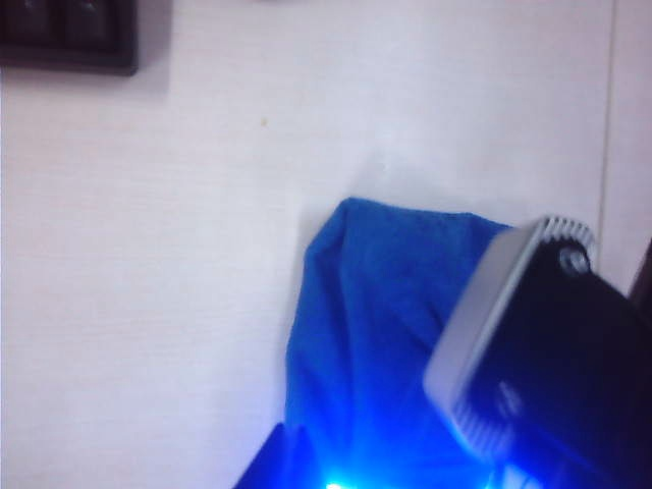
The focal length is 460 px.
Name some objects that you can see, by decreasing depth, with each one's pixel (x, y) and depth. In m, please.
- blue cloth: [381, 283], 0.237 m
- black keyboard: [98, 36], 0.182 m

